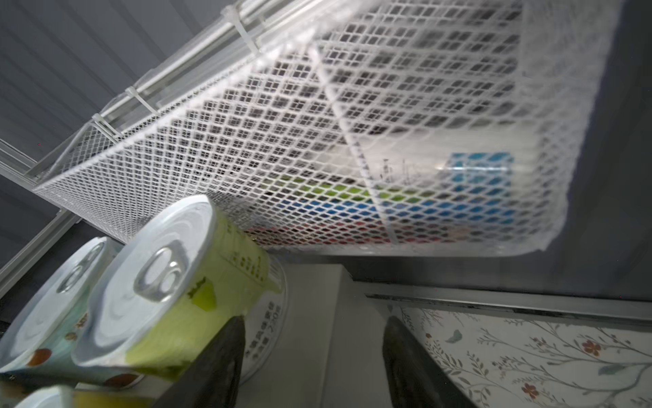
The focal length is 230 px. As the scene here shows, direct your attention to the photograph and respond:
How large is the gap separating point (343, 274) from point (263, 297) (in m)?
0.044

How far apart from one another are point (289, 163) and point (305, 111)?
2.5 centimetres

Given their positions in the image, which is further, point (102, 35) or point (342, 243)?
point (102, 35)

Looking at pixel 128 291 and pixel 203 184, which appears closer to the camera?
pixel 128 291

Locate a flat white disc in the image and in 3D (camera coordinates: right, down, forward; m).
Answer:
(268, 325), at (-0.022, 0.058, 0.112)

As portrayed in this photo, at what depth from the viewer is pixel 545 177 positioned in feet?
0.283

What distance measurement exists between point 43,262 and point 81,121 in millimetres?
394

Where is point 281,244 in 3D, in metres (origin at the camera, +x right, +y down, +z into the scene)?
(-0.022, 0.028, 0.152)

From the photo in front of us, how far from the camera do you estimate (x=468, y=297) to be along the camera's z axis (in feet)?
1.279

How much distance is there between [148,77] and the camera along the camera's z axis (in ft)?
0.715

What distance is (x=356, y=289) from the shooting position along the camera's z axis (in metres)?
0.135

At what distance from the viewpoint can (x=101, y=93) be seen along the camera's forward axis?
284 mm

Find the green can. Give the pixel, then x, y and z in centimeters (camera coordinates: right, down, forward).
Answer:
[176, 300], at (-4.8, 3.3, 8.0)

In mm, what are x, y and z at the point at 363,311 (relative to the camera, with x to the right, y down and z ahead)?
(30, 64, 139)

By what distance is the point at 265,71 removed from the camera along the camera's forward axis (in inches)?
2.58

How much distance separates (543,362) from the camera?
305 millimetres

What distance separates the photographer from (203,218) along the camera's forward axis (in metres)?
0.106

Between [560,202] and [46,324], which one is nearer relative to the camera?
[560,202]

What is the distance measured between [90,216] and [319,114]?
263 mm
